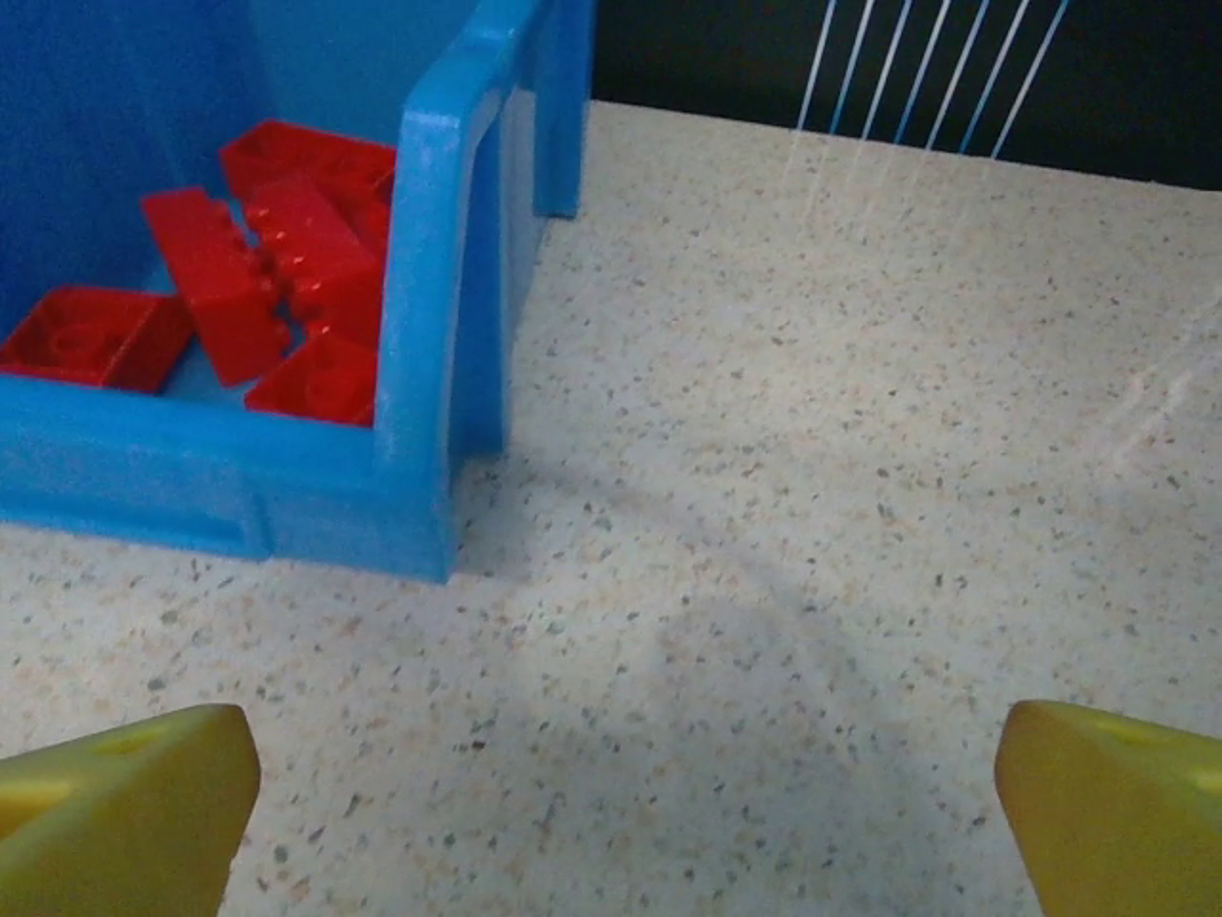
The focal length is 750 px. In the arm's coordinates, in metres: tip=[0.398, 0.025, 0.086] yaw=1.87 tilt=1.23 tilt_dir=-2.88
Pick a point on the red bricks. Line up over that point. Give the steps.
Red bricks: pixel (268, 249)
Going straight down, the gripper lands at: (586, 902)
Offset right in the image: about -0.108 m
Offset up in the image: about 0.172 m
Image right, in the arm's axes = (cos(yaw), sin(yaw)) = (cos(1.87), sin(1.87)) = (-0.295, 0.956)
Image up, in the arm's axes = (-sin(yaw), cos(yaw)) = (-0.956, -0.295)
Move = offset right * image right + offset up * image up = -0.108 * (-0.295, 0.956) + 0.172 * (-0.956, -0.295) = (-0.133, -0.154) m
Target = tip + move = (0.398, 0.025) + (-0.133, -0.154) = (0.265, -0.129) m
Length of the move = sqrt((-0.133)^2 + (-0.154)^2) = 0.203 m
Lined up already (within 0.02 m)? 0.203 >= 0.02, so no
